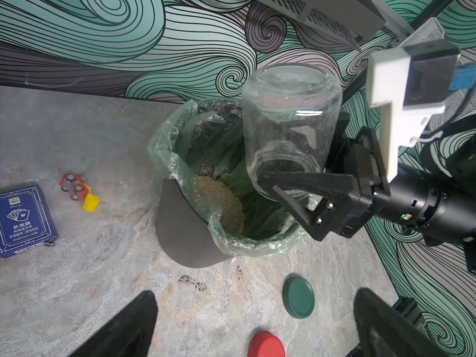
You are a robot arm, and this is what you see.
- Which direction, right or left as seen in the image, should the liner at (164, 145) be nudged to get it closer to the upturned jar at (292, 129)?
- Right
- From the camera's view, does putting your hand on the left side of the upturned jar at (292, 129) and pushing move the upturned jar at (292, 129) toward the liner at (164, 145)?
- No
